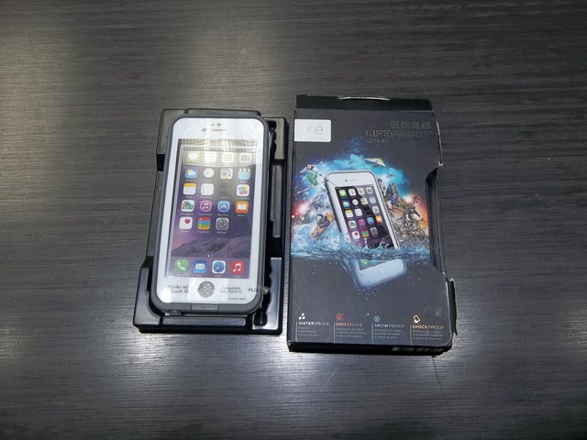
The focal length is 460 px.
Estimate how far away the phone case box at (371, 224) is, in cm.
33.0
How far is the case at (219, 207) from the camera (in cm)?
33.4
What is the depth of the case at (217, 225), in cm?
33.0
